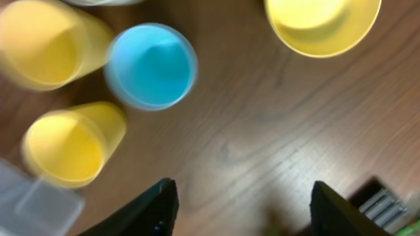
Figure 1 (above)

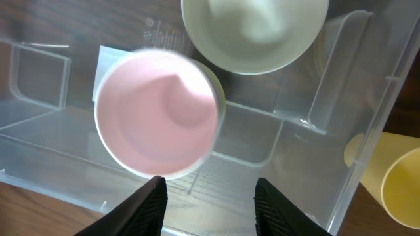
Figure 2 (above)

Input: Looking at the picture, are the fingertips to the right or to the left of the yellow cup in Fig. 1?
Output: Right.
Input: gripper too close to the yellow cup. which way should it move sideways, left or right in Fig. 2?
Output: Left.
